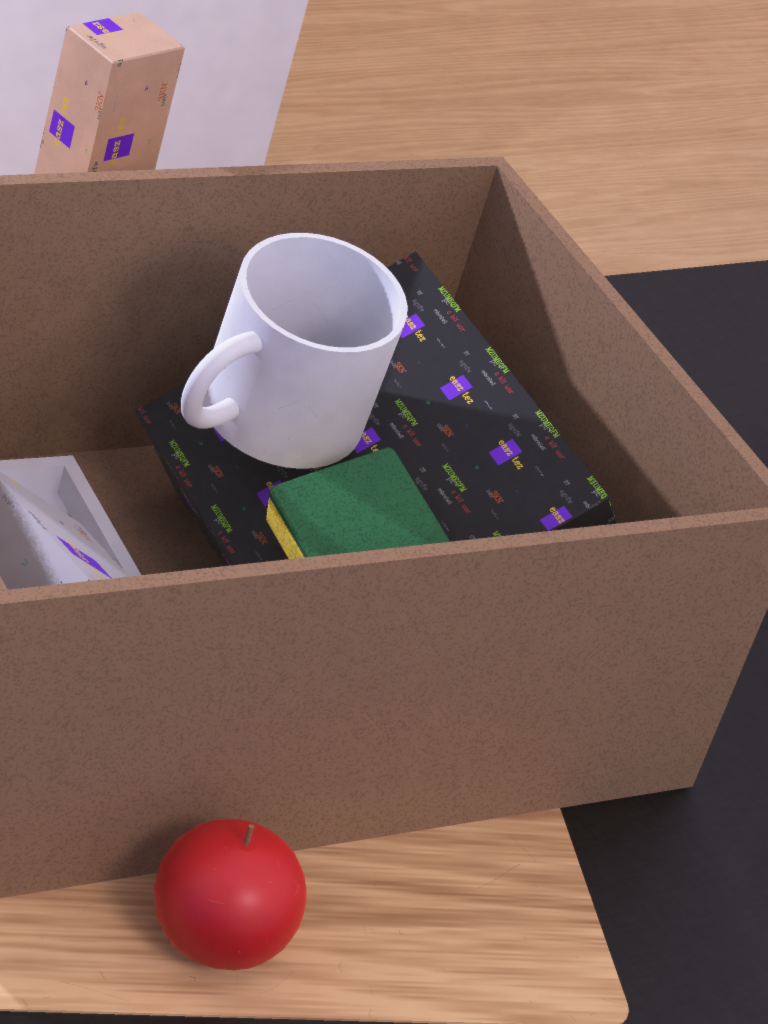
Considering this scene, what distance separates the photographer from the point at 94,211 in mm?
1514

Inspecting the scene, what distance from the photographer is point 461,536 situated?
57.07 inches

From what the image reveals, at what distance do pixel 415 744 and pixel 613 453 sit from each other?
21.7 cm

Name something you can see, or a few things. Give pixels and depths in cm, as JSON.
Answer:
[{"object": "mug", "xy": [287, 374], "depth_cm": 143.3}]

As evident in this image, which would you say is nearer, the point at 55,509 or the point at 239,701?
the point at 239,701

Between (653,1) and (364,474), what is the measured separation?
3.111 metres

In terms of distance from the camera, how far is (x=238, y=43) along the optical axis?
3.352 metres

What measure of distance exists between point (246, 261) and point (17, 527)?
17.2cm

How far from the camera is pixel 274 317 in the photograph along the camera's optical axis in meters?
1.507

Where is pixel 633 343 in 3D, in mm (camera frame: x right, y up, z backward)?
(121, 82, -1523)

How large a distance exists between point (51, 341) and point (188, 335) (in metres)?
0.077

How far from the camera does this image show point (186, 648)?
1.297 metres

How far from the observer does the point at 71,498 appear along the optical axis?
1.559 metres

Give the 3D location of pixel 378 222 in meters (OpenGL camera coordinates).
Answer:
(-0.003, 0.148, -1.603)

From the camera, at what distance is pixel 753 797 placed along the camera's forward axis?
1534mm

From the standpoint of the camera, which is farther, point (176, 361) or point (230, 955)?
point (176, 361)

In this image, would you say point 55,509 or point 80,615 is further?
point 55,509

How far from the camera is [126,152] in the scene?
1585mm
